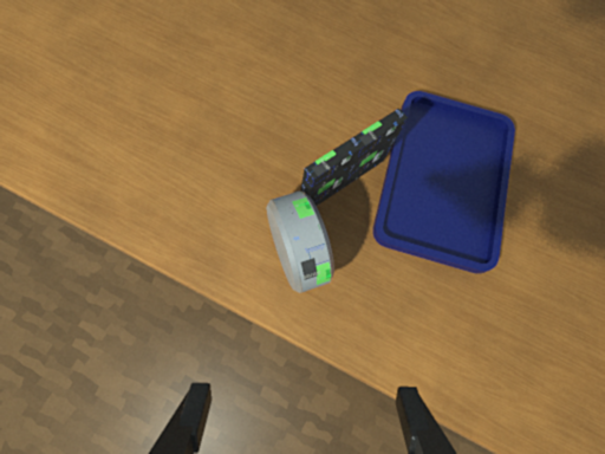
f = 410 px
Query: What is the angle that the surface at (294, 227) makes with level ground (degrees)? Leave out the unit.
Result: 2
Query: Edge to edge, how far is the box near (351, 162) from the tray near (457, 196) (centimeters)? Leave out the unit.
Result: 0.5
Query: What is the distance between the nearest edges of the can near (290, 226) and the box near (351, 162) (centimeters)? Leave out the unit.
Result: 0.4
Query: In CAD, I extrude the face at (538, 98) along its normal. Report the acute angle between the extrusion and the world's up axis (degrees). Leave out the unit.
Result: 0
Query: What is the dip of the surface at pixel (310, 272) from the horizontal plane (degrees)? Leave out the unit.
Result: 53
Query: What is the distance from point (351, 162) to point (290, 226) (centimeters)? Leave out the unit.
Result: 9.0
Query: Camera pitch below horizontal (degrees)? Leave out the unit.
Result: 71
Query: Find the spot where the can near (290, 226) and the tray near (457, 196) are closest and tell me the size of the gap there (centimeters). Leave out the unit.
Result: 6.2
